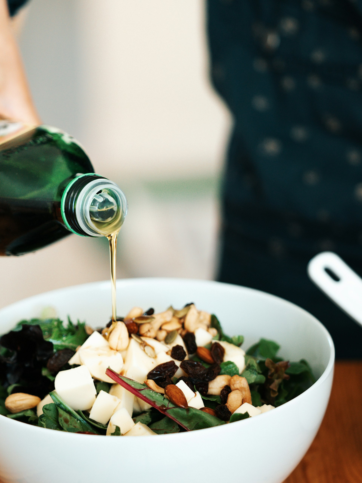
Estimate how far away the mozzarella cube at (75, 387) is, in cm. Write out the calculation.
Opposite edges: (81, 365), (81, 410)
Actual size ≈ 2.2 cm
Apparent size = 410 - 365 = 45 px
Focal length ≈ 1290 px
Depth = focal length · actual size / apparent size = 1290 · 2.2 / 45 = 63.1 cm
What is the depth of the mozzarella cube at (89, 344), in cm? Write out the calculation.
Opposite edges: (70, 364), (101, 334)
Actual size ≈ 2.2 cm
Apparent size = √((101 - 70)² + (364 - 334)²) = 43 px
Depth = focal length · actual size / apparent size = 1290 · 2.2 / 43 = 66.0 cm
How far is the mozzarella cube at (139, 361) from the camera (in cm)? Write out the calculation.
Opposite edges: (139, 344), (125, 376)
Actual size ≈ 1.8 cm
Apparent size = √((139 - 125)² + (376 - 344)²) = 35 px
Depth = focal length · actual size / apparent size = 1290 · 1.8 / 35 = 66.3 cm
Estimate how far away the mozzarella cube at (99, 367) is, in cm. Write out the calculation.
Opposite edges: (80, 361), (123, 361)
Actual size ≈ 2.1 cm
Apparent size = 123 - 80 = 43 px
Depth = focal length · actual size / apparent size = 1290 · 2.1 / 43 = 63.0 cm
